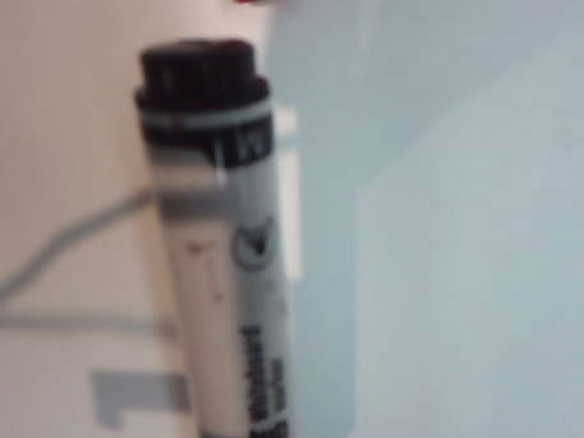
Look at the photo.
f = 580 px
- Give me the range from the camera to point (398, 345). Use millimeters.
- Approximately 141 mm.
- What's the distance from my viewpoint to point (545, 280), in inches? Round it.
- Roughly 5 in from the viewpoint.
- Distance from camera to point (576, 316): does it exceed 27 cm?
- no
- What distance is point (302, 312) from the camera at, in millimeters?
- 143 mm from the camera.
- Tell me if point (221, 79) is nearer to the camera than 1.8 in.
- no
